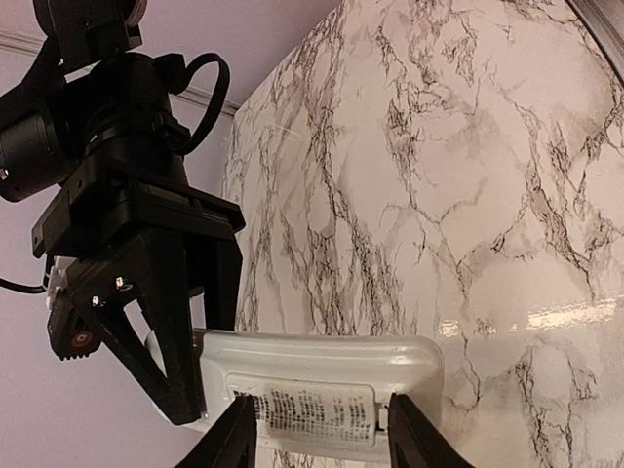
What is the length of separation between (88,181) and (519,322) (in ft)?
0.806

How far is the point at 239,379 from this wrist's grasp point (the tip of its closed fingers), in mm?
35

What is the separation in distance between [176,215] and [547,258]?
0.216 metres

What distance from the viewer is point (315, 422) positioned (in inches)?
3.97

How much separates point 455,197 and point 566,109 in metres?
0.115

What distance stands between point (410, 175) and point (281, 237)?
22.4 centimetres

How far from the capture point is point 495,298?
8.10 inches

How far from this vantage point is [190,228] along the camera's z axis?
0.128 metres

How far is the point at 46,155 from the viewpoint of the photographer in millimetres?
137

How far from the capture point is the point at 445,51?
27.9cm

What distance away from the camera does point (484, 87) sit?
23.9 cm

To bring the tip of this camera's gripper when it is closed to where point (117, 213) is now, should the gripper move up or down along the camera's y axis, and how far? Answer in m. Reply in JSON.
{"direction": "up", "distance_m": 0.063}

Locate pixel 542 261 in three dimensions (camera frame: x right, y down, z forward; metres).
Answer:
(0.149, 0.014, 0.183)

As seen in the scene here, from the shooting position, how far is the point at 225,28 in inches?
22.78

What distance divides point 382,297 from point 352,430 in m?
0.201

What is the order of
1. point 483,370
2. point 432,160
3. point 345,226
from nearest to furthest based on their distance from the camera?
1. point 483,370
2. point 432,160
3. point 345,226

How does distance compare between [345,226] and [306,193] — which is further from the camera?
[306,193]

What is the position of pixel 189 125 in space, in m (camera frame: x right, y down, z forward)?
(-0.320, -0.288, 0.745)

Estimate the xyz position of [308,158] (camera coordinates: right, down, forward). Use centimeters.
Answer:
(-1.3, -11.3, 44.3)

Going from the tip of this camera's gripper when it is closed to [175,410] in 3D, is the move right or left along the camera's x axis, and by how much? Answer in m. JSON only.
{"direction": "left", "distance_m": 0.059}

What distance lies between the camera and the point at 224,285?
14.9 centimetres

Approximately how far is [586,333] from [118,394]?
2.325 ft

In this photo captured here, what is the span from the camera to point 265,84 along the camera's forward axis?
2.143ft

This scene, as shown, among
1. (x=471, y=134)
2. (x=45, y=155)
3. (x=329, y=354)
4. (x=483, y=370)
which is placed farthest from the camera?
(x=471, y=134)

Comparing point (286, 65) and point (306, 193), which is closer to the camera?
point (306, 193)

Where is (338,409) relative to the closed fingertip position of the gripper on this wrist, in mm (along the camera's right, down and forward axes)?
(6, 2, 5)

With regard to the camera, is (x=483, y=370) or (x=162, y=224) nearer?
(x=162, y=224)
